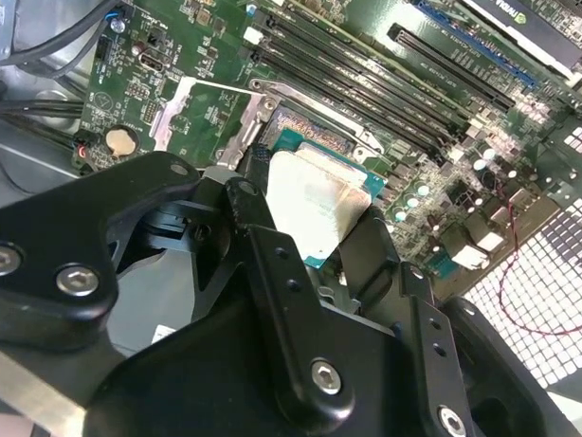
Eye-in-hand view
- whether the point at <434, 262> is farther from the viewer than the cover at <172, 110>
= yes
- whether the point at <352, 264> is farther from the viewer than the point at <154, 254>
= yes
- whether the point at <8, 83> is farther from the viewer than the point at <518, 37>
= yes
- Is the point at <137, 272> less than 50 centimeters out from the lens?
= yes
